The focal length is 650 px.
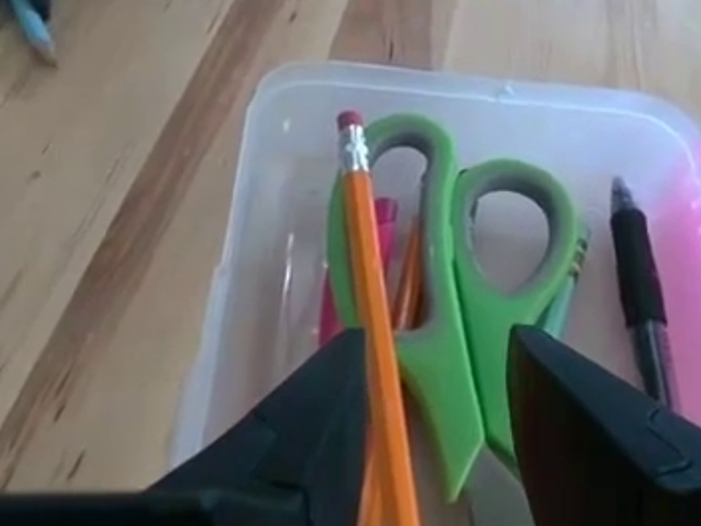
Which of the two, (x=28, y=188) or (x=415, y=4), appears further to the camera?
(x=415, y=4)

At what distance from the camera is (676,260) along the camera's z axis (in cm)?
19.3

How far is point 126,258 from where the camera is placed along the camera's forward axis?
0.190 metres

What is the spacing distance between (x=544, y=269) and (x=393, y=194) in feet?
0.180

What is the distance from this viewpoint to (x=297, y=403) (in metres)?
0.076

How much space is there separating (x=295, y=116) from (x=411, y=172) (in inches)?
1.65

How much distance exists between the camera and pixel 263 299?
0.611ft

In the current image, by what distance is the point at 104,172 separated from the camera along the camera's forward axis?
20.6 centimetres

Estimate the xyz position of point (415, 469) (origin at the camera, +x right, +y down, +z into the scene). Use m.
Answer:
(0.016, 0.051, 0.162)

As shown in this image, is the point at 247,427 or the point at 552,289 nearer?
the point at 247,427

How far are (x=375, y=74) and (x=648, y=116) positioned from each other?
86 mm

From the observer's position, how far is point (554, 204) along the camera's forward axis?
183 mm

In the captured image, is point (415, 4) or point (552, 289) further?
point (415, 4)

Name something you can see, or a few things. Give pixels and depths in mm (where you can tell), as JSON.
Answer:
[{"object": "orange pencil", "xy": [365, 262]}, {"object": "black pen", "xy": [638, 281], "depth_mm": 187}]

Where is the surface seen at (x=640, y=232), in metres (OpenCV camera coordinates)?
(0.089, -0.010, 0.196)

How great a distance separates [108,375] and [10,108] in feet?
0.347

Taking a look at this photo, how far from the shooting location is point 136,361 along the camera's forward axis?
0.569 ft

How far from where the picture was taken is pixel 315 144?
20.7 cm
